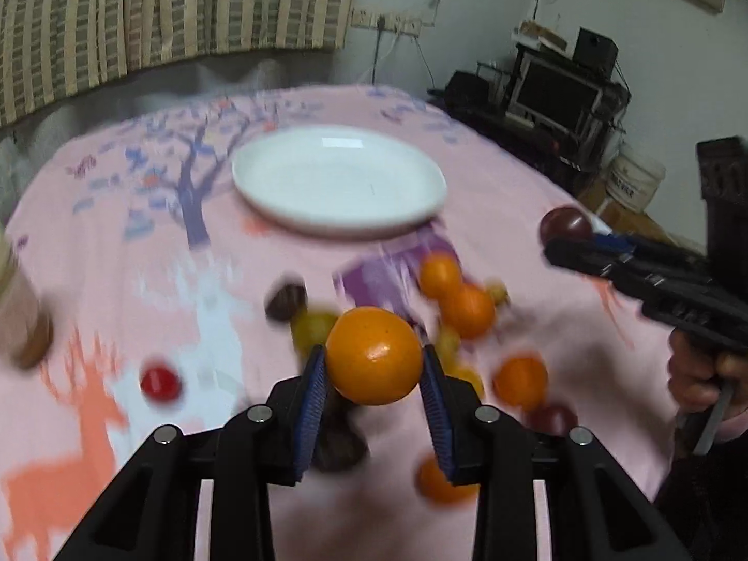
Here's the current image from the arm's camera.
is the smooth yellow-orange fruit at pixel x=372, y=350 too wide for a gripper opening of 1.7 cm? Answer yes or no.
=> yes
Against the plate at pixel x=320, y=179, is the smooth yellow-orange fruit at pixel x=372, y=350 nearer to or farther from the camera? Reply closer or farther.
=> closer
If the plate at pixel x=320, y=179 were slid to the smooth yellow-orange fruit at pixel x=372, y=350, which way would it move in the image, down or up?
=> down
